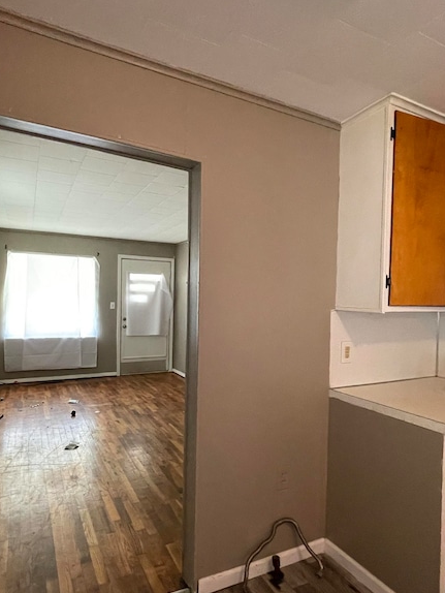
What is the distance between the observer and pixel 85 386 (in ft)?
17.4

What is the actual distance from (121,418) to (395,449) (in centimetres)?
315

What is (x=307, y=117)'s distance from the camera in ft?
6.20

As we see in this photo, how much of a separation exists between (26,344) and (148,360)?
2082mm

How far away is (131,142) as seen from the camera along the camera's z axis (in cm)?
142

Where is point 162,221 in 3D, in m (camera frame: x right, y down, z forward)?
(-0.81, -0.98, 4.56)

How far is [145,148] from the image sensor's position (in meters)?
1.46

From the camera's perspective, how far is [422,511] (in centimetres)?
153

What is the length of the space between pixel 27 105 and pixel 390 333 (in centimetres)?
220

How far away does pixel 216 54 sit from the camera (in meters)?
1.42

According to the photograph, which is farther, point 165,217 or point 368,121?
point 165,217

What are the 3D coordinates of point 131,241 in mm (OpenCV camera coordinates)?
(-1639, -972, 6075)

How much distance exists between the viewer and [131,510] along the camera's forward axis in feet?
7.30

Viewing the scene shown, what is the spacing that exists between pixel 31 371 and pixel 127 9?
5497 millimetres

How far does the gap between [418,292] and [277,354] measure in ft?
2.53

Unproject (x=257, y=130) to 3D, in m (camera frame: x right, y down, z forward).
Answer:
(0.16, -0.80, 1.74)

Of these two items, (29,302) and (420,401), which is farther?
(29,302)

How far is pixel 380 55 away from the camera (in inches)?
57.2

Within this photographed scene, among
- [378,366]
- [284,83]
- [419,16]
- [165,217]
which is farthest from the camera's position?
[165,217]

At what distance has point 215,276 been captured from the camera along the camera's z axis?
5.31 ft

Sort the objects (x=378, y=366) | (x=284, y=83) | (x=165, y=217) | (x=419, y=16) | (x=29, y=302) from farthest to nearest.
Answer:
(x=29, y=302)
(x=165, y=217)
(x=378, y=366)
(x=284, y=83)
(x=419, y=16)

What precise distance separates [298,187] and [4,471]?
300cm

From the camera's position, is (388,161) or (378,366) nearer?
(388,161)
